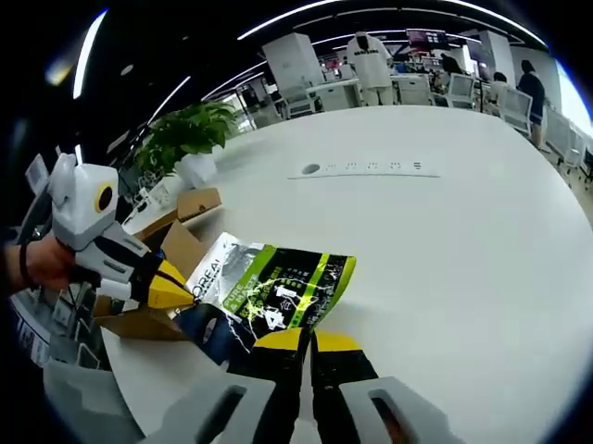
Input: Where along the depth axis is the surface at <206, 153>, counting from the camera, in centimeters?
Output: 52.8
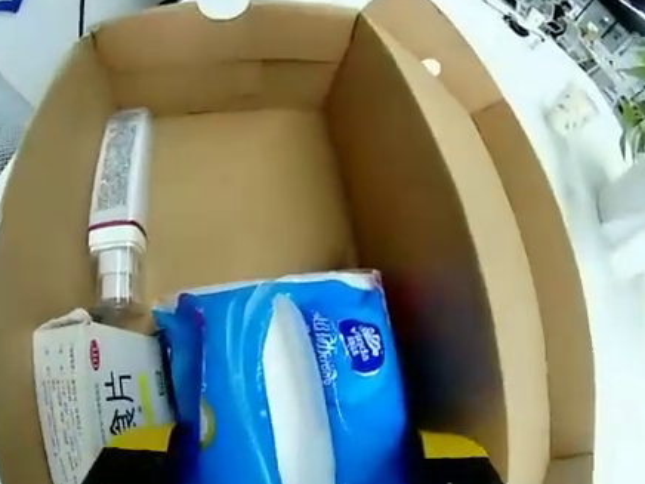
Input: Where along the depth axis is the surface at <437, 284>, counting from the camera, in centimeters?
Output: 11.3
